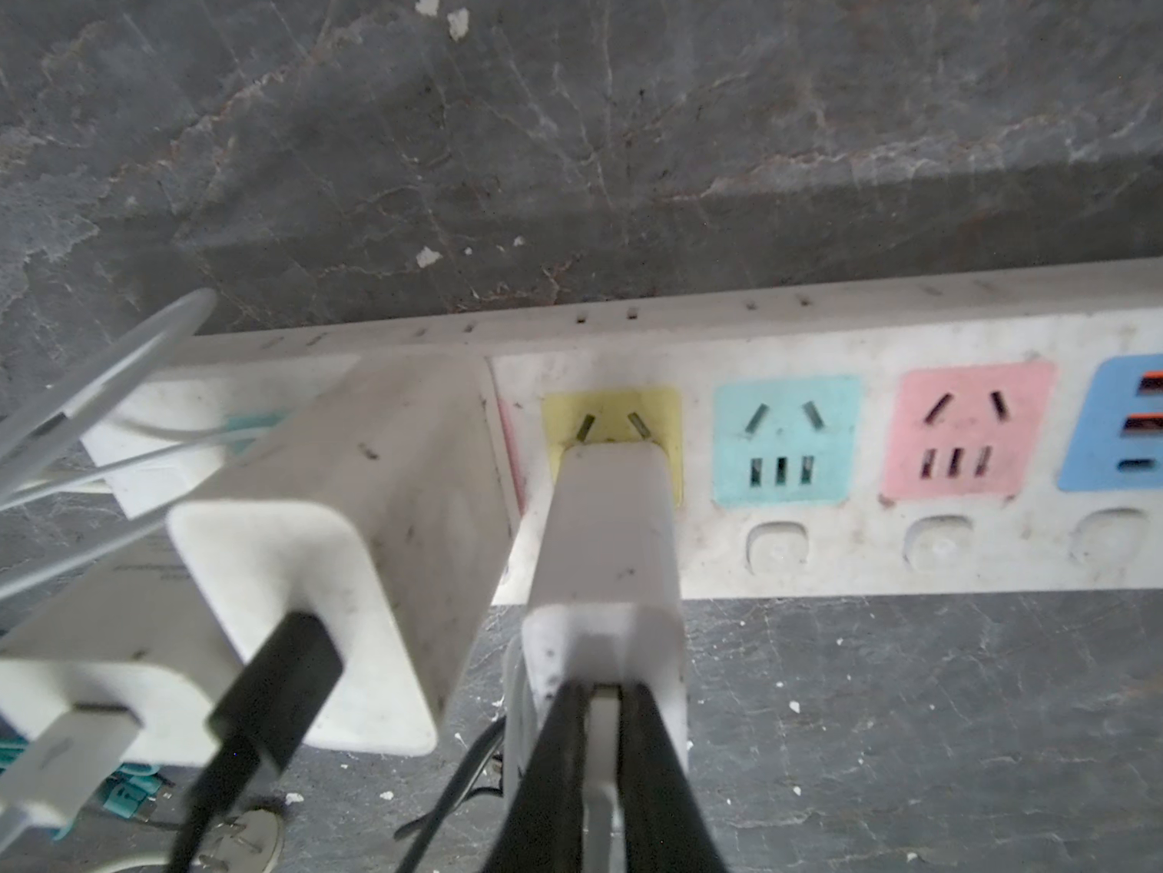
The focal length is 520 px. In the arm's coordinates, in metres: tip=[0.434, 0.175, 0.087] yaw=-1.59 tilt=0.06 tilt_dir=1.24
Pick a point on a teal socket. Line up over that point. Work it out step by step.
Teal socket: at (783, 442)
Going straight down, the gripper lands at: (613, 707)
Gap right in the image ≈ 0.037 m
Gap up in the image ≈ 0.027 m
Image right, in the arm's axes = (cos(yaw), sin(yaw)) = (cos(-1.59), sin(-1.59)) = (-0.019, -1.000)
Image up, in the arm's axes = (-sin(yaw), cos(yaw)) = (1.000, -0.019)
Move = gap right × image right + gap up × image up = 0.037 × (-0.019, -1.000) + 0.027 × (1.000, -0.019) = (0.026, -0.038) m
New position = tip + move = (0.434, 0.175) + (0.026, -0.038) = (0.460, 0.137) m
Length of the move = √(0.026² + (-0.038)²) = 0.046 m
Lined up to begin with (within 0.02 m)? 0.046 ≥ 0.02, so no
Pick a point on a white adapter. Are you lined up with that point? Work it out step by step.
White adapter: at (609, 527)
Going straight down, the gripper lands at: (613, 707)
Gap right in the image ≈ -0.002 m
Gap up in the image ≈ 0.026 m
Image right, in the arm's axes = (cos(yaw), sin(yaw)) = (cos(-1.59), sin(-1.59)) = (-0.019, -1.000)
Image up, in the arm's axes = (-sin(yaw), cos(yaw)) = (1.000, -0.019)
Move = gap right × image right + gap up × image up = -0.002 × (-0.019, -1.000) + 0.026 × (1.000, -0.019) = (0.026, 0.002) m
New position = tip + move = (0.434, 0.175) + (0.026, 0.002) = (0.460, 0.177) m
Length of the move = √(0.026² + 0.002²) = 0.026 m
Lined up (within 0.02 m)? 0.026 ≥ 0.02, so no
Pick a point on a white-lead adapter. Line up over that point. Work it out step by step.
White-lead adapter: at (99, 668)
Going straight down, the gripper lands at: (613, 707)
Gap right in the image ≈ -0.082 m
Gap up in the image ≈ 0.016 m
Image right, in the arm's axes = (cos(yaw), sin(yaw)) = (cos(-1.59), sin(-1.59)) = (-0.019, -1.000)
Image up, in the arm's axes = (-sin(yaw), cos(yaw)) = (1.000, -0.019)
Move = gap right × image right + gap up × image up = -0.082 × (-0.019, -1.000) + 0.016 × (1.000, -0.019) = (0.018, 0.082) m
New position = tip + move = (0.434, 0.175) + (0.018, 0.082) = (0.452, 0.257) m
Length of the move = √(0.018² + 0.082²) = 0.084 m
Lined up to begin with (within 0.02 m)? 0.084 ≥ 0.02, so no
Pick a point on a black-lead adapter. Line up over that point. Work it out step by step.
Black-lead adapter: at (346, 543)
Going straight down, the gripper lands at: (613, 707)
Gap right in the image ≈ -0.038 m
Gap up in the image ≈ 0.040 m
Image right, in the arm's axes = (cos(yaw), sin(yaw)) = (cos(-1.59), sin(-1.59)) = (-0.019, -1.000)
Image up, in the arm's axes = (-sin(yaw), cos(yaw)) = (1.000, -0.019)
Move = gap right × image right + gap up × image up = -0.038 × (-0.019, -1.000) + 0.040 × (1.000, -0.019) = (0.041, 0.037) m
New position = tip + move = (0.434, 0.175) + (0.041, 0.037) = (0.475, 0.212) m
Length of the move = √(0.041² + 0.037²) = 0.055 m
Lined up to begin with (within 0.02 m)? 0.055 ≥ 0.02, so no
